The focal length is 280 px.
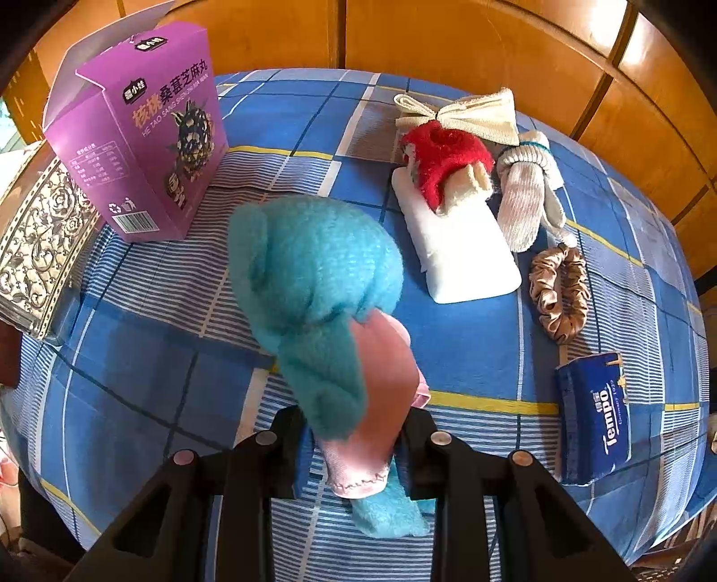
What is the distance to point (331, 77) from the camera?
0.239 m

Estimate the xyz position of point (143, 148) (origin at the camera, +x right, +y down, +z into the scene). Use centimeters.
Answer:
(-10.0, -7.8, 8.4)

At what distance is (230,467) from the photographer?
0.061m

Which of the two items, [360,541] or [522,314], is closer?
[360,541]

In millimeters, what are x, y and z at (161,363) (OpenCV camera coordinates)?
(-103, 28, 120)

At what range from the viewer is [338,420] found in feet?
0.270

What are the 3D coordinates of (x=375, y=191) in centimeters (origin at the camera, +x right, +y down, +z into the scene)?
(1.5, -7.8, 16.7)

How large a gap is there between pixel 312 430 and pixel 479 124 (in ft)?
0.726

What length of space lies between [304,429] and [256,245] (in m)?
0.062

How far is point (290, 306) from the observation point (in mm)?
86

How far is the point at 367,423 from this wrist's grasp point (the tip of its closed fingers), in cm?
4.6

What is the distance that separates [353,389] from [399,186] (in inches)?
5.10

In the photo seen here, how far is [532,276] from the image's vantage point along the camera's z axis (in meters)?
0.139

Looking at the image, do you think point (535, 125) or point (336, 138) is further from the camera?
point (535, 125)

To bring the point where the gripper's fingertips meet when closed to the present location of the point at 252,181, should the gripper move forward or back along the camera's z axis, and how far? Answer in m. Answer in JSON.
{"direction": "forward", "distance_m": 0.037}

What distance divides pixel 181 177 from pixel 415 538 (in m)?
0.231

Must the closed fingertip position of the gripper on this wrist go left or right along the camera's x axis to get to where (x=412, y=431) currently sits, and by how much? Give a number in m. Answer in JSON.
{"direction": "right", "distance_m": 0.018}

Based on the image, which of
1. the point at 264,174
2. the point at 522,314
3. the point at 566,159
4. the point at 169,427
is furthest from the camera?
the point at 566,159

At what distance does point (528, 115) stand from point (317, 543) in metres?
0.480

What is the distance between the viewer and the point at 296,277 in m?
0.084

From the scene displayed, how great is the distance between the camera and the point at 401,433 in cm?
8.5

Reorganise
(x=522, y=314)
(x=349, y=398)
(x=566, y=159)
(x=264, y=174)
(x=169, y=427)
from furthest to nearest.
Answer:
1. (x=566, y=159)
2. (x=264, y=174)
3. (x=522, y=314)
4. (x=169, y=427)
5. (x=349, y=398)

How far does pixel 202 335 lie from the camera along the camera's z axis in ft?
0.415

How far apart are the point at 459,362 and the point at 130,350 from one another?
183 mm

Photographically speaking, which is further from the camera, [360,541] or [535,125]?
[535,125]

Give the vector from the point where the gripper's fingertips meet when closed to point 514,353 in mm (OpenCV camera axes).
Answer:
(87, -14, 1)

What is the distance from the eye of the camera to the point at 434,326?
135mm
